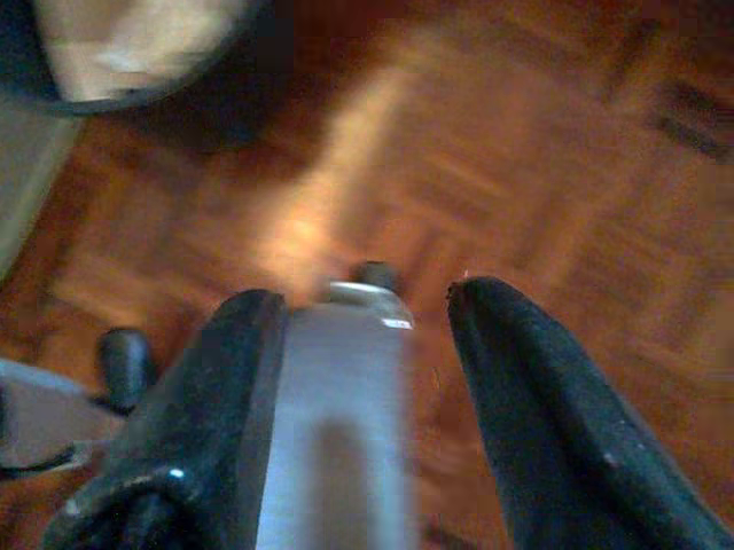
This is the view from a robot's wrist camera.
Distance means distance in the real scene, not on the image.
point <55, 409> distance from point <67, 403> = 0.02 m.
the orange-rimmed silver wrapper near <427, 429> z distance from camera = Not found.
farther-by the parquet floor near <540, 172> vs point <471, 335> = 0.55 m.
